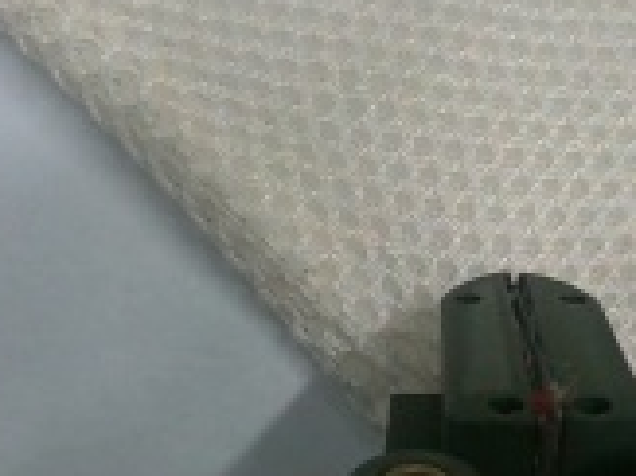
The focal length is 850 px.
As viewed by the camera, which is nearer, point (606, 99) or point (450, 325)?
point (450, 325)

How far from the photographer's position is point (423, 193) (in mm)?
116

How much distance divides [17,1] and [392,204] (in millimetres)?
55

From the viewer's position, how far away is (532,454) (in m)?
0.071

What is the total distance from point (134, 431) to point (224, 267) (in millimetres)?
24

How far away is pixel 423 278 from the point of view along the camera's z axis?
4.30 inches

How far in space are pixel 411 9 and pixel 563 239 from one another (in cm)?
4.1

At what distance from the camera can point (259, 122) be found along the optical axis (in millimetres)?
119

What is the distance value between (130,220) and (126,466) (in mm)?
32

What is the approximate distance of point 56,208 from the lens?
116 mm

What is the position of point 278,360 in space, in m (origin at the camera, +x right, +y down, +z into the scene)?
(-0.005, 0.016, 0.110)

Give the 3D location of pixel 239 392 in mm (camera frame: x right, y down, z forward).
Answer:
(-10, 20, 108)

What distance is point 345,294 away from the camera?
4.34 inches

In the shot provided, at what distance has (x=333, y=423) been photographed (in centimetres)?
10.7

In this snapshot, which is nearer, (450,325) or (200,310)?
(450,325)

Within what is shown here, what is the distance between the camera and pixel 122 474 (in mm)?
105

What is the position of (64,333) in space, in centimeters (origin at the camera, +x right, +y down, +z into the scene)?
(-3.1, 1.2, 11.0)

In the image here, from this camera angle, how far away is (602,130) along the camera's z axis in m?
0.121

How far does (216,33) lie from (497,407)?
71 mm

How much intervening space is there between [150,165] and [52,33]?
22mm
